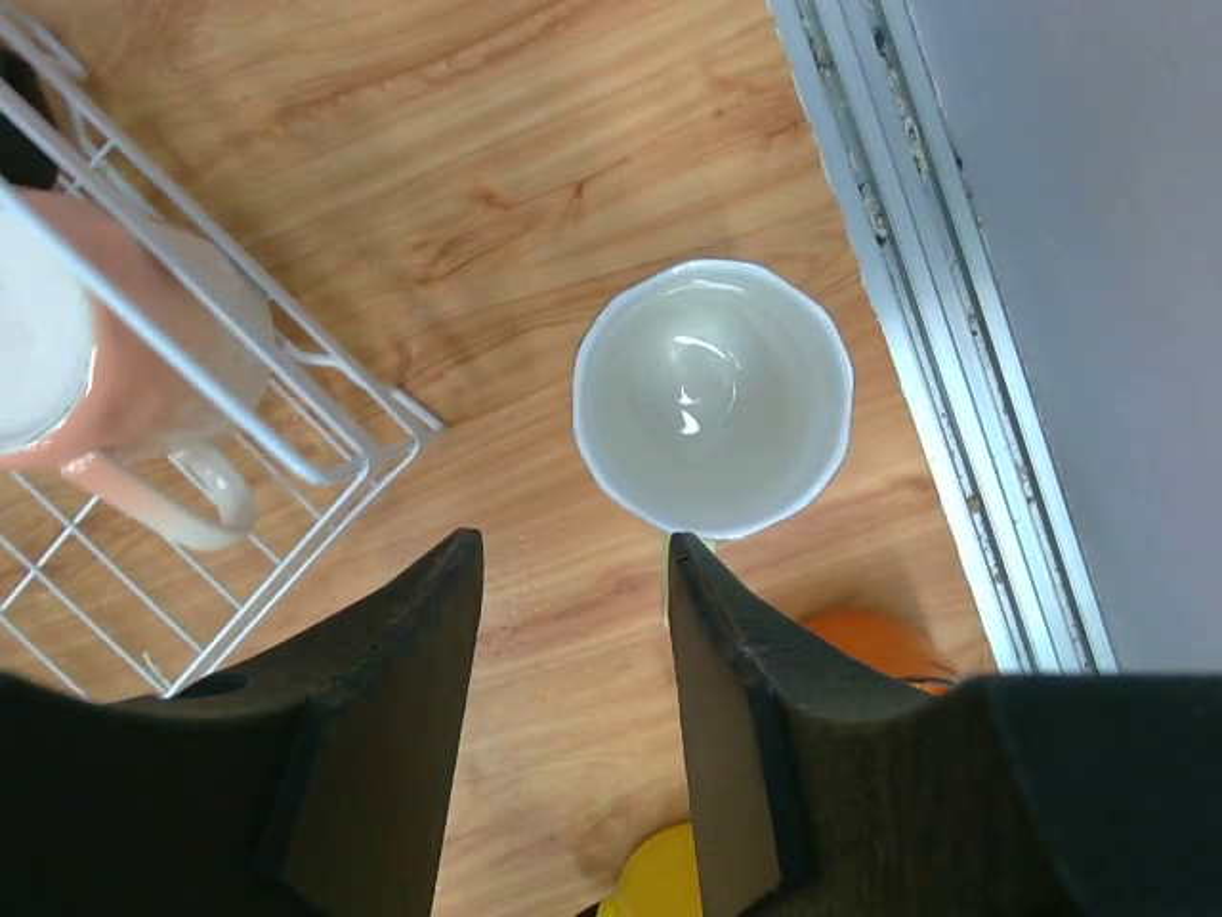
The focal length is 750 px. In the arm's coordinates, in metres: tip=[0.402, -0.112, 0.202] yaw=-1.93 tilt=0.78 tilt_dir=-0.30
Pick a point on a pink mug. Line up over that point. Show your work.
Pink mug: pixel (90, 400)
Where the gripper would land: (597, 496)
Offset right in the picture ≈ -0.143 m
Offset up in the picture ≈ 0.028 m
Picture right, in the arm's axes = (cos(yaw), sin(yaw)) = (cos(-1.93), sin(-1.93)) = (-0.352, -0.936)
Picture up, in the arm's axes = (-sin(yaw), cos(yaw)) = (0.936, -0.352)
Move = offset right × picture right + offset up × picture up = -0.143 × (-0.352, -0.936) + 0.028 × (0.936, -0.352) = (0.077, 0.124) m
Goal = tip + move = (0.402, -0.112) + (0.077, 0.124) = (0.479, 0.012) m
Length of the move = √(0.077² + 0.124²) = 0.146 m
Lined up already (within 0.02 m)? 0.146 ≥ 0.02, so no
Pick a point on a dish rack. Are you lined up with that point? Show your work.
Dish rack: pixel (111, 612)
Where the gripper would land: (597, 496)
Offset right in the picture ≈ -0.244 m
Offset up in the picture ≈ -0.078 m
Picture right, in the arm's axes = (cos(yaw), sin(yaw)) = (cos(-1.93), sin(-1.93)) = (-0.352, -0.936)
Picture up, in the arm's axes = (-sin(yaw), cos(yaw)) = (0.936, -0.352)
Move = offset right × picture right + offset up × picture up = -0.244 × (-0.352, -0.936) + (-0.078) × (0.936, -0.352) = (0.013, 0.256) m
Goal = tip + move = (0.402, -0.112) + (0.013, 0.256) = (0.415, 0.144) m
Length of the move = √(0.013² + 0.256²) = 0.256 m
Lined up (within 0.02 m)? 0.256 ≥ 0.02, so no
